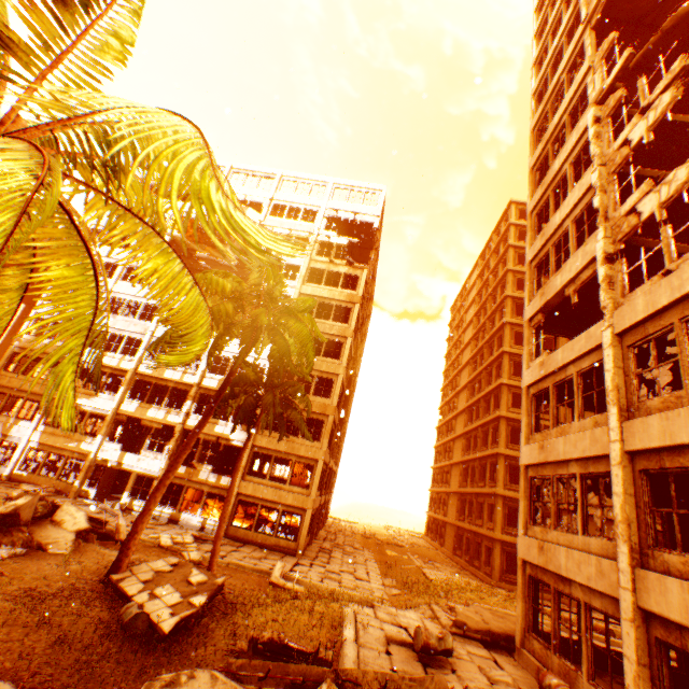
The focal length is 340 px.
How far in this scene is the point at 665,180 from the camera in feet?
27.9

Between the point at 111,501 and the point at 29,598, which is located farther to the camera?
the point at 111,501

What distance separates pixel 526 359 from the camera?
46.2 ft

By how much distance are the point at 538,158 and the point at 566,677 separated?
798 inches

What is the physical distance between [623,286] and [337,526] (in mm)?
38485

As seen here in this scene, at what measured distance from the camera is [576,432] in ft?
32.9

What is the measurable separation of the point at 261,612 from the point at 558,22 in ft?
100

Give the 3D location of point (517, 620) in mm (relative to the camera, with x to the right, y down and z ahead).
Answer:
(5486, 8767, 10938)

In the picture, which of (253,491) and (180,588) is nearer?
(180,588)

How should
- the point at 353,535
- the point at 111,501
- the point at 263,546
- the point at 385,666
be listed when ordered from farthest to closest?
the point at 353,535, the point at 111,501, the point at 263,546, the point at 385,666

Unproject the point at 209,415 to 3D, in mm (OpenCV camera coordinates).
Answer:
(-5212, 2720, 13289)

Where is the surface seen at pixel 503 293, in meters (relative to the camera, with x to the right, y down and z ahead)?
(16.62, -5.35, 36.06)

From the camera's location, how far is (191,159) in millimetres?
2828

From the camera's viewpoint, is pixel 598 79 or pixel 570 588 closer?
pixel 570 588

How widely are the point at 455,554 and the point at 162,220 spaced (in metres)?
39.9

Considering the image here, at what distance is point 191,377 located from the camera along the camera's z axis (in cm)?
2502

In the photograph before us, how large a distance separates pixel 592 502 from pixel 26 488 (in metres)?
38.0

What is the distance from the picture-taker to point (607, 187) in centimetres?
1090

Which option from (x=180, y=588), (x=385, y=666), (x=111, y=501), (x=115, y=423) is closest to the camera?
(x=385, y=666)

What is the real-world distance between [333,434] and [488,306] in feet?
76.6

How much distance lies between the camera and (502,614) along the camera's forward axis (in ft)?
43.2

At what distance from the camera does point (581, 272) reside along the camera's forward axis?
1144 centimetres

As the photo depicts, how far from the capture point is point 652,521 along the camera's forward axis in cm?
737
